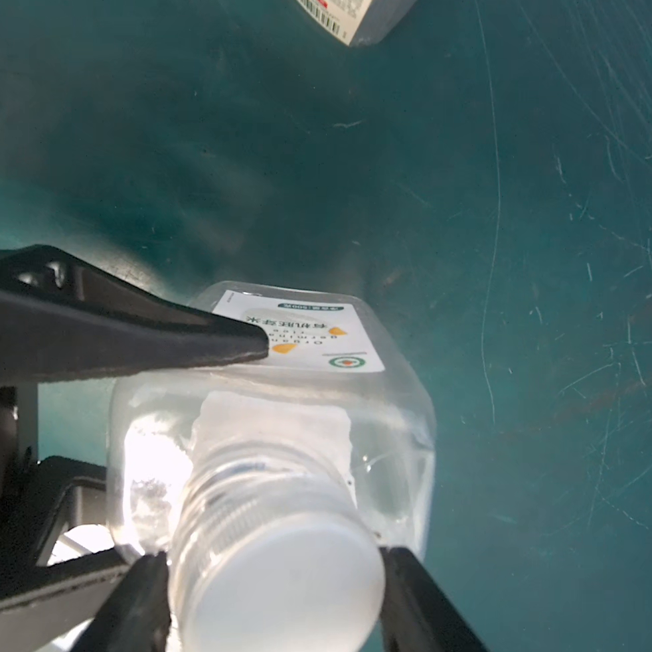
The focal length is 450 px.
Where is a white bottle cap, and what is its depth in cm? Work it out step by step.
Pixel: (273, 562)
Opposite edges: (178, 627), (379, 552)
Span in the image = sqrt((379 - 178)^2 + (627 - 552)^2) = 215 px
Real span ≈ 3.8 cm
Depth = focal length * real span / span in the image = 450 * 3.8 / 215 = 8.0 cm
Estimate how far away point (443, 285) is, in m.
0.231
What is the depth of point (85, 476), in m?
0.152
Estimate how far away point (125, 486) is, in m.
0.106
